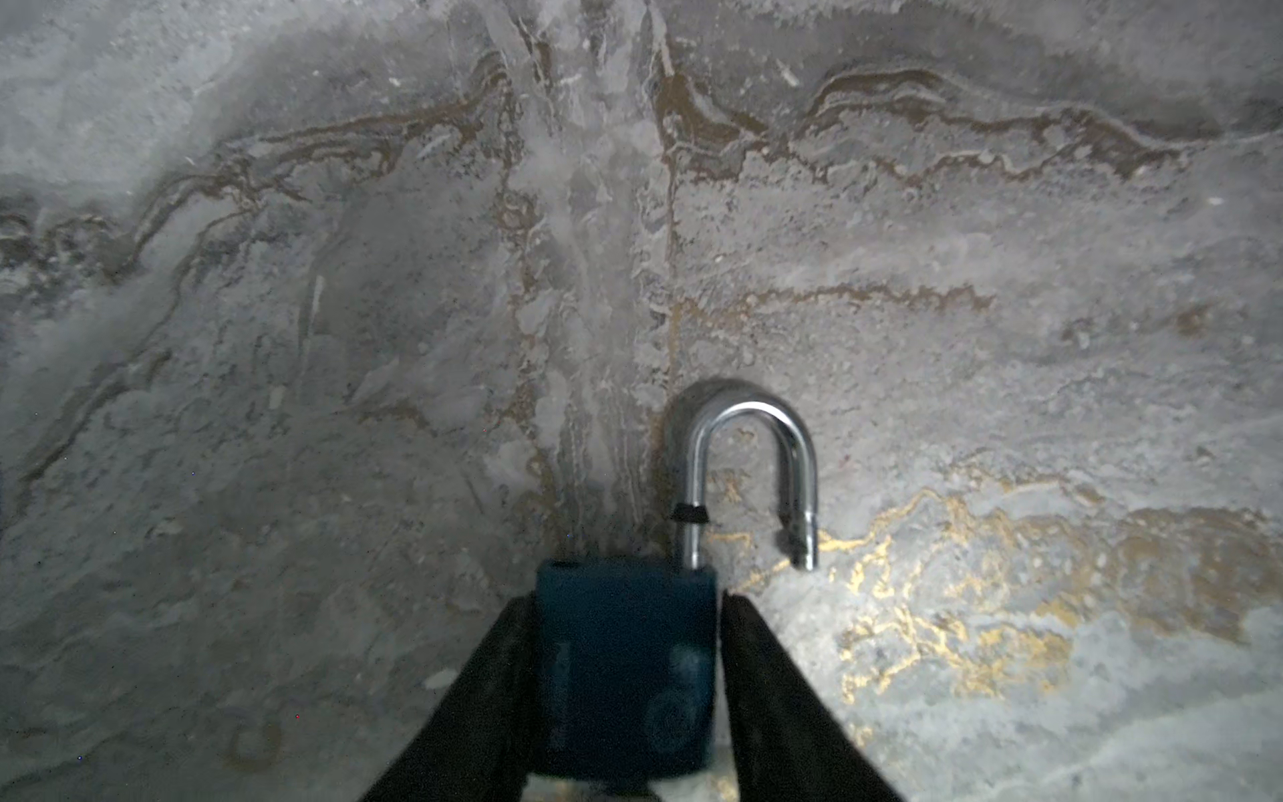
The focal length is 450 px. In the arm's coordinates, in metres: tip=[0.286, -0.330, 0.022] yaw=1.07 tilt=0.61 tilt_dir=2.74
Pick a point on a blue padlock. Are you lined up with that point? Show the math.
Blue padlock: pixel (625, 667)
Spot straight below the gripper: (627, 634)
Gap right in the image ~ 0.001 m
Gap up in the image ~ -0.003 m
Image right, in the arm's axes = (cos(yaw), sin(yaw)) = (cos(1.07), sin(1.07)) = (0.480, 0.877)
Image up, in the arm's axes = (-sin(yaw), cos(yaw)) = (-0.877, 0.480)
Move = gap right * image right + gap up * image up = 0.001 * (0.480, 0.877) + (-0.003) * (-0.877, 0.480) = (0.003, -0.001) m
New position = tip + move = (0.286, -0.330) + (0.003, -0.001) = (0.289, -0.331) m
Distance to move = sqrt(0.003**2 + (-0.001)**2) = 0.003 m
Lined up (within 0.02 m)? 0.003 < 0.02, so yes
